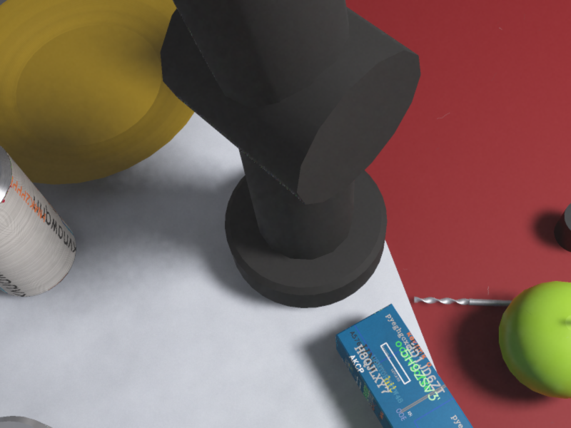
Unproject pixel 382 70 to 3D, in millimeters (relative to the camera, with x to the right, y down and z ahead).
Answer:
(42, -62, 301)

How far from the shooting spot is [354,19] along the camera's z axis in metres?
0.31

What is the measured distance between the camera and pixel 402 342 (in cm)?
43.9

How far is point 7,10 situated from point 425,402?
473mm

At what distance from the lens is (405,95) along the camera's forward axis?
1.118ft

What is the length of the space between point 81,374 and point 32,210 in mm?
121

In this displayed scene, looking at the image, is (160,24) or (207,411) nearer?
(207,411)

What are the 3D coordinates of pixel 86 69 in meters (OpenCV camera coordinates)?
(-0.169, -0.123, 0.593)

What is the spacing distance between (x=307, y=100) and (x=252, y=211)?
0.20 meters

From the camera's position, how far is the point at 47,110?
577 millimetres

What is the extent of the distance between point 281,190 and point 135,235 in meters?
0.18

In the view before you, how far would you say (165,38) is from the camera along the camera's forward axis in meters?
0.33

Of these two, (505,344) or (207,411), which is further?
(207,411)

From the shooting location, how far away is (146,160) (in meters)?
0.55

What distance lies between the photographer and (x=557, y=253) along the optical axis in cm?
49.8

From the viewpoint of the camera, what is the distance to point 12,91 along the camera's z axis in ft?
1.93

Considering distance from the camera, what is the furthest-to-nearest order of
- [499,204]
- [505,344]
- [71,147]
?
[71,147]
[499,204]
[505,344]

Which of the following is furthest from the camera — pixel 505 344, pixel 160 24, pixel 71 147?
pixel 160 24

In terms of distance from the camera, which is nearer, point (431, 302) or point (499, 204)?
point (431, 302)

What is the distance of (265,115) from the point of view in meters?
0.30

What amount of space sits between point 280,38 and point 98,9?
409 mm

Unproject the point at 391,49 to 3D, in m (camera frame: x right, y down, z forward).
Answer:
(0.046, -0.071, 0.302)

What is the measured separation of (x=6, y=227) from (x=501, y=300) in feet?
1.07
